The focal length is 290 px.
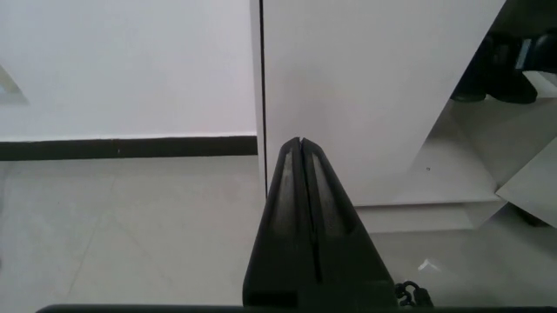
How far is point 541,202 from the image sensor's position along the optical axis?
47.2 centimetres

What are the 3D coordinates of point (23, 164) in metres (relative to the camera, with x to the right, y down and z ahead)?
(-0.620, 0.013, 0.682)

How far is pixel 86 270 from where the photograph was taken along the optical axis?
540 mm

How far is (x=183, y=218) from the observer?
0.612m

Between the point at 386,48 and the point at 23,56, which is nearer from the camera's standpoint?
the point at 386,48

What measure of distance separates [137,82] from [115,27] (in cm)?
10.7

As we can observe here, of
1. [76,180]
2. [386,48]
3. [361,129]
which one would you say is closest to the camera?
[386,48]

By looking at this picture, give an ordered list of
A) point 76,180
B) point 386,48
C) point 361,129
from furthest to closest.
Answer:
1. point 76,180
2. point 361,129
3. point 386,48

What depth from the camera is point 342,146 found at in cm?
40.1

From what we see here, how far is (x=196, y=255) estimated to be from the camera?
1.858 ft

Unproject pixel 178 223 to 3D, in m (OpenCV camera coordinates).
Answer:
(-0.211, 0.138, 0.605)

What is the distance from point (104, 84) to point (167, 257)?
37.2cm

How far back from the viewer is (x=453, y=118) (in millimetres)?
625

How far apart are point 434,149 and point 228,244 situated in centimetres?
46.7

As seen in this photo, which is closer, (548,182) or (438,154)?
(548,182)

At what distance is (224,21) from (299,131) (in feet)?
0.884

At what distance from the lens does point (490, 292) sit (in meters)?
0.545

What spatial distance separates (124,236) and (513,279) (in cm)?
79.8

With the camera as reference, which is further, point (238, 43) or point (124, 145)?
point (124, 145)

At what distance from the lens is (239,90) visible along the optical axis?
23.50 inches

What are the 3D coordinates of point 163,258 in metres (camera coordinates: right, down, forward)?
(-0.227, 0.197, 0.559)

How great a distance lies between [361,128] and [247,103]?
0.311 meters

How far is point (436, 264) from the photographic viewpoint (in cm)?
57.5
